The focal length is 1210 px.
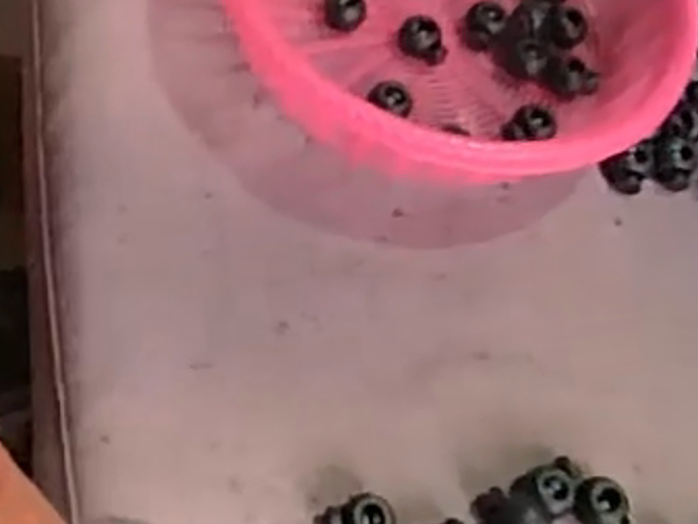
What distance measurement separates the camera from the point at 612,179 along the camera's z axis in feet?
1.453

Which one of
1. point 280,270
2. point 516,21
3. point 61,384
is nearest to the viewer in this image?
point 61,384

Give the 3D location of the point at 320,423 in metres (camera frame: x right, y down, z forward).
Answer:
(-0.009, 0.049, 0.374)

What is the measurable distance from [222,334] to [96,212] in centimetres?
5.7

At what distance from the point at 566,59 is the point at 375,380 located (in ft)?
0.501

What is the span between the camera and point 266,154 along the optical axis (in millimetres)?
412

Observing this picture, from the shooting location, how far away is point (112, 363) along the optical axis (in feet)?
1.188

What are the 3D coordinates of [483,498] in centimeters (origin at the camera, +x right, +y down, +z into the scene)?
(3.9, 7.0, 37.3)

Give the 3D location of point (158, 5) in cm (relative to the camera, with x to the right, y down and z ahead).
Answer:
(-6.9, -9.3, 42.9)

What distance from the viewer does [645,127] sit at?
404 millimetres

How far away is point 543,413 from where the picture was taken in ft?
1.296

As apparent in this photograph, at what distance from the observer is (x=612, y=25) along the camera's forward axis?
0.469 meters

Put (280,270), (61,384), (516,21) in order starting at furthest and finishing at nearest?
(516,21)
(280,270)
(61,384)

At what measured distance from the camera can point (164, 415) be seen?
1.173ft

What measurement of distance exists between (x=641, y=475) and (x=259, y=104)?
173 millimetres

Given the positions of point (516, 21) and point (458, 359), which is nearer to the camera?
point (458, 359)

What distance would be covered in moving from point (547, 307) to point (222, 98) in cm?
13.1

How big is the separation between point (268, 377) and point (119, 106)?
10.6 cm

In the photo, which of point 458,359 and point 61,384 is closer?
point 61,384

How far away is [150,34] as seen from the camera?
0.419 meters

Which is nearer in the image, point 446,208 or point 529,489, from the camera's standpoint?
point 529,489

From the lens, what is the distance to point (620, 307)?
0.424 meters

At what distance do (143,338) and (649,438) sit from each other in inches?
6.47
